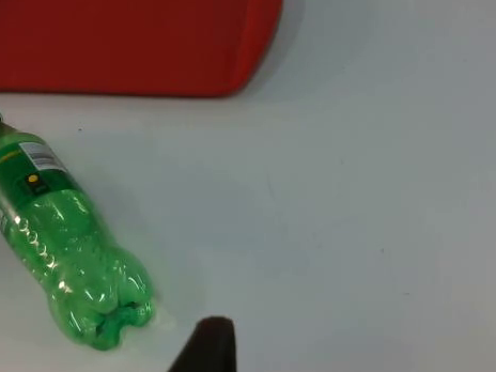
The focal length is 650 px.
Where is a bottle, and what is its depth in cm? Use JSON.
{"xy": [98, 290], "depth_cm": 40.1}
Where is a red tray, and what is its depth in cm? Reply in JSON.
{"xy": [67, 12], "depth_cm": 66.1}
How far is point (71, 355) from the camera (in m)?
0.424
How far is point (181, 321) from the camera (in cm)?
43.5
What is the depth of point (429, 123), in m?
0.537
